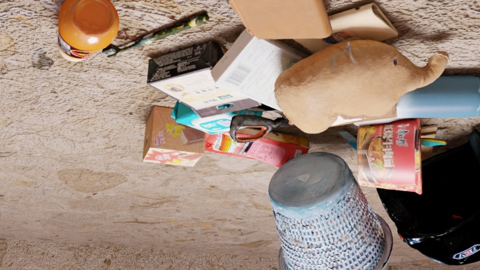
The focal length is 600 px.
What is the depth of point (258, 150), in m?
1.11
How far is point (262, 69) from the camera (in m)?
0.80
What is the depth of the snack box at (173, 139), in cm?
107.0
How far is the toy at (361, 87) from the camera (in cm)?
77.0
